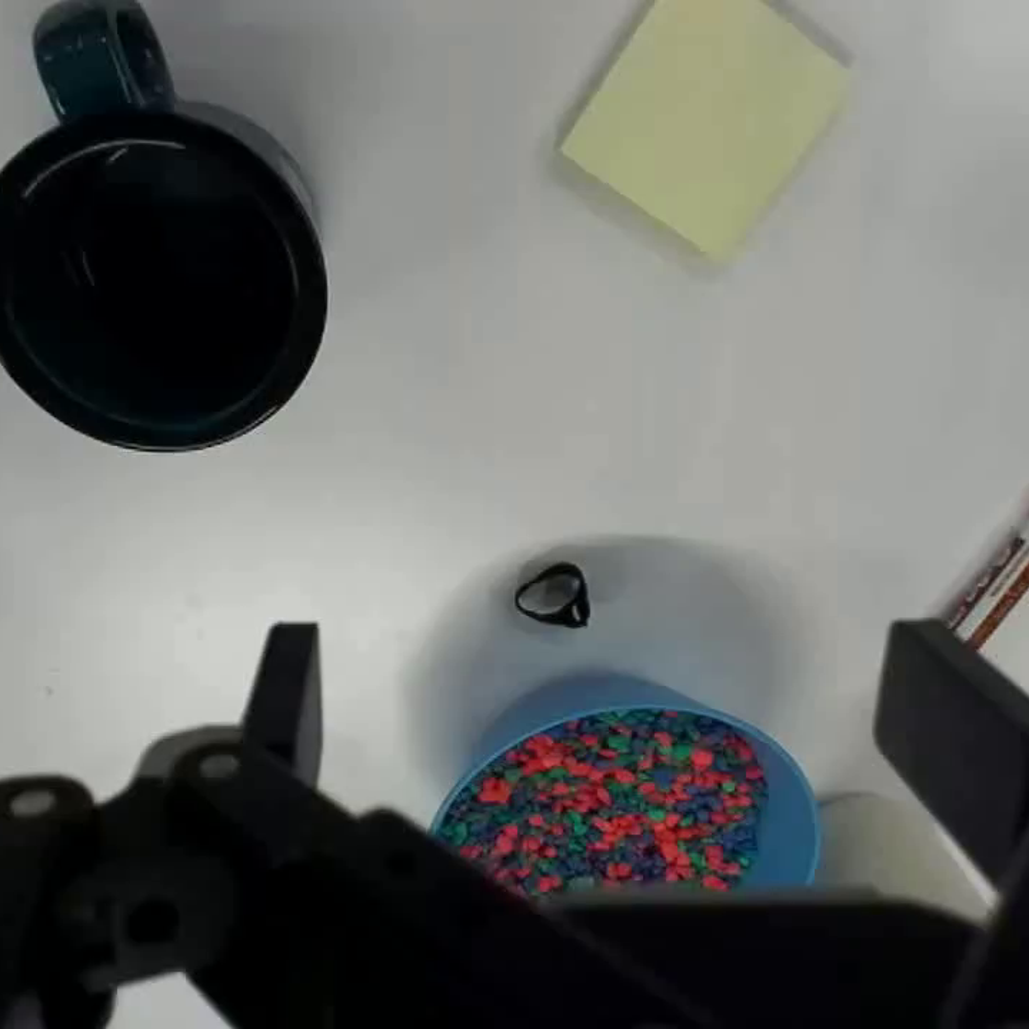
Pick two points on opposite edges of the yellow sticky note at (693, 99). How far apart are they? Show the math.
True size: about 7.8 cm
Edges: (623, 51), (794, 169)
Size in pixels = sqrt((794 - 623)^2 + (169 - 51)^2) = 208 px
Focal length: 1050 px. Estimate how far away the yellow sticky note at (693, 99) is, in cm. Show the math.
Depth = focal length * true size / size in pixels = 1050 * 7.8 / 208 = 39.4 cm
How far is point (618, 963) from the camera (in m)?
0.077
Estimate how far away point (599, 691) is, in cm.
47.2
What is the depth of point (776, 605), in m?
0.489
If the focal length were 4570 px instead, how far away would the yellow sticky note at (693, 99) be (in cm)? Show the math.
Depth = focal length * true size / size in pixels = 4570 * 7.8 / 208 = 171.4 cm
